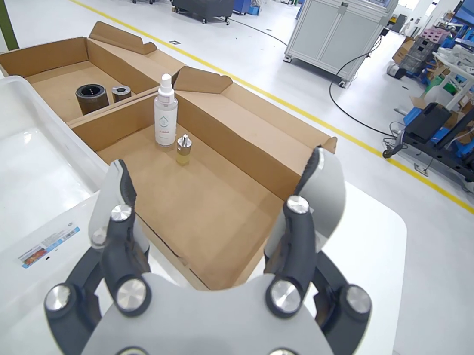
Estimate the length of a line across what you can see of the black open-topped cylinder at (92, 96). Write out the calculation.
Physical span ≈ 5.0 cm
Endpoints: (78, 101), (106, 92)
Span in the image = √((106 − 78)² + (101 − 92)²) = 29 px
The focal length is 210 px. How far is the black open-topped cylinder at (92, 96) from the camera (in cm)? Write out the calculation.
Depth = focal length × physical span / span in the image = 210 × 5.0 / 29 = 36.2 cm
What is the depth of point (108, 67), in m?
0.532
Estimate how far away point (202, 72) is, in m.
0.494
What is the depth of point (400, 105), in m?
2.530
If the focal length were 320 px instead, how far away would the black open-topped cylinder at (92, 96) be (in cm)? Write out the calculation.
Depth = focal length × physical span / span in the image = 320 × 5.0 / 29 = 55.2 cm
